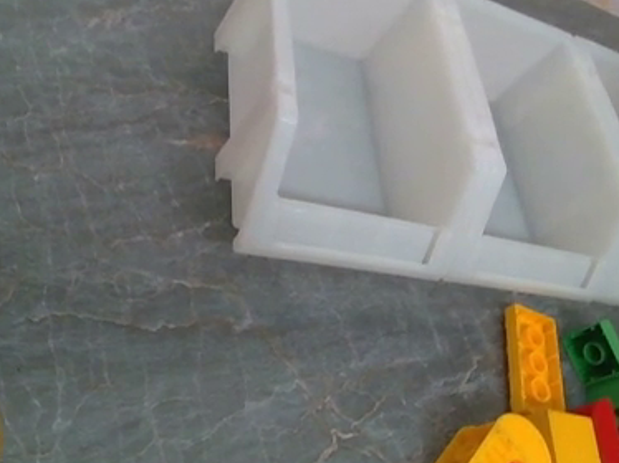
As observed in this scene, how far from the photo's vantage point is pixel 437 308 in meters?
0.380

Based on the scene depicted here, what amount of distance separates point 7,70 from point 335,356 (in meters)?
0.215

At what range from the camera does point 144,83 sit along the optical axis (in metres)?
0.348

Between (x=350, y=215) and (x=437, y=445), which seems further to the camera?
(x=437, y=445)

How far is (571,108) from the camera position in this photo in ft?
1.411

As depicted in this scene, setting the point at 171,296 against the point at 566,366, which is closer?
the point at 171,296

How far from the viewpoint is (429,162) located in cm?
36.2

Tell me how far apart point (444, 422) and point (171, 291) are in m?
0.157

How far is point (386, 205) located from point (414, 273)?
58mm

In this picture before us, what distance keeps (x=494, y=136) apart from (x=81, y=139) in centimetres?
21.2

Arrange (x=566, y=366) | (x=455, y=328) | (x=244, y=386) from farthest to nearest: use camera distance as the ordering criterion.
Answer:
1. (x=566, y=366)
2. (x=455, y=328)
3. (x=244, y=386)

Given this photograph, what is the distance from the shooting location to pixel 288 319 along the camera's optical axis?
1.076ft

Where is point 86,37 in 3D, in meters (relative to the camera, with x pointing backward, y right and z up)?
(-0.343, -0.121, 0.105)

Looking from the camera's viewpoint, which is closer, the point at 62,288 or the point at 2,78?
the point at 62,288

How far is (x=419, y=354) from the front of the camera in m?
0.359

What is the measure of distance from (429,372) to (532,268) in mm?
85

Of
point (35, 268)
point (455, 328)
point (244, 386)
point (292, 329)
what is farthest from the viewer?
point (455, 328)

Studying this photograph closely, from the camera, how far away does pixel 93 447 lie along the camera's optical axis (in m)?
0.260

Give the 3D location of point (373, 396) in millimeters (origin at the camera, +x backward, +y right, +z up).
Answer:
(-333, 32, -81)

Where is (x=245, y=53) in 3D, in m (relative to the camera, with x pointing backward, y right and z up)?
(-0.345, -0.034, 0.096)

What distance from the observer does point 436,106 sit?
36.4cm

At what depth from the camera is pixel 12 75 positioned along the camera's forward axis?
310 millimetres

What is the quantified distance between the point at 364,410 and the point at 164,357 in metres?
0.103
